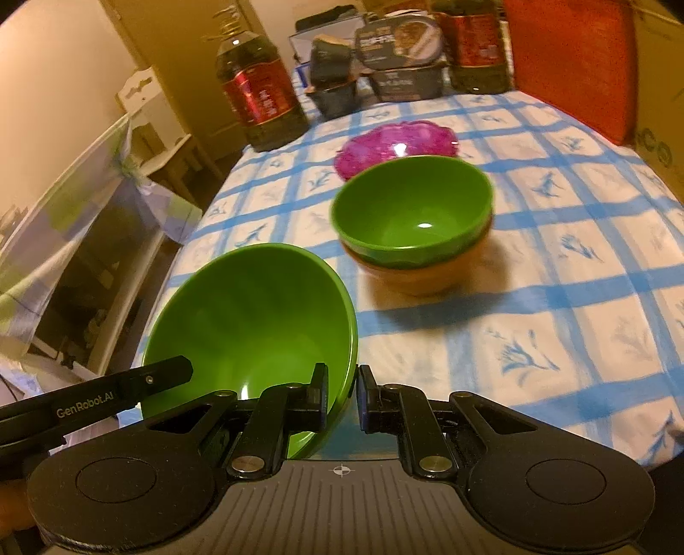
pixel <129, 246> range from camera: 105.0 cm
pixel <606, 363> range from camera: 20.6 cm
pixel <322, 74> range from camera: 58.8 cm
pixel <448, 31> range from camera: 49.6 cm
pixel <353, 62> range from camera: 58.9 cm
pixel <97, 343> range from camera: 73.9 cm
